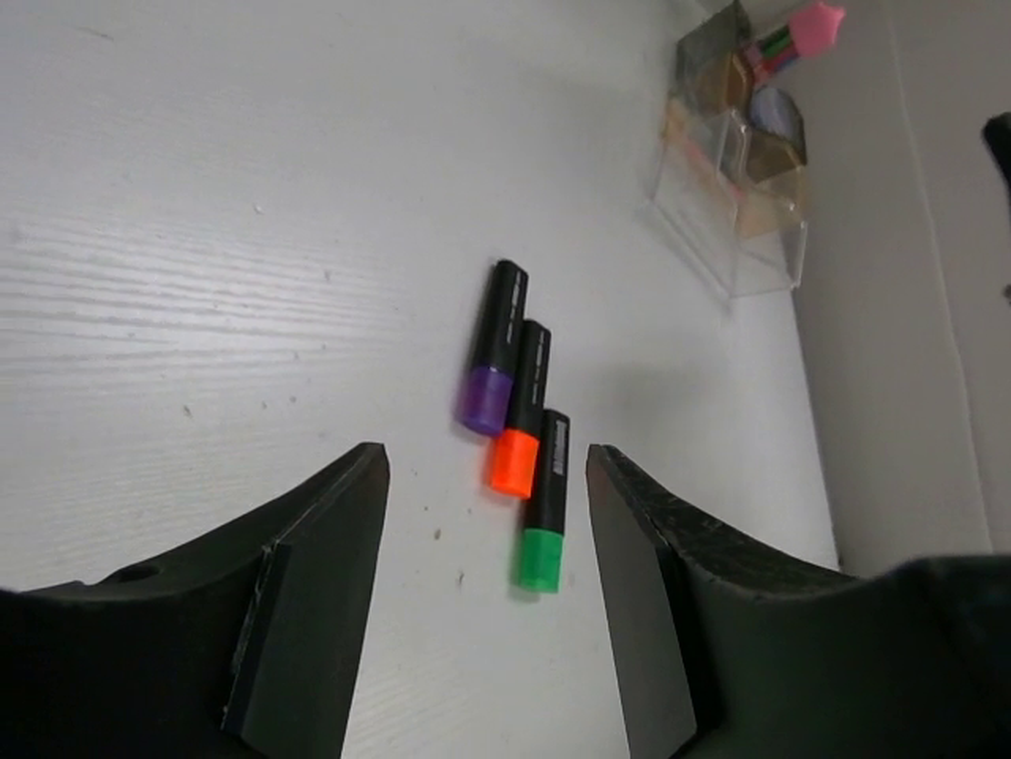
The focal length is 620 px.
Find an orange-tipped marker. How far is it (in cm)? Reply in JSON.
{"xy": [514, 457], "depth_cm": 33.8}
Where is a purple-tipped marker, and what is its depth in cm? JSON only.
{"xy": [496, 348], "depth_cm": 34.0}
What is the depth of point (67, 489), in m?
0.204
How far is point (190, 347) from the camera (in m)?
0.239
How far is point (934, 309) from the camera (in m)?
0.689
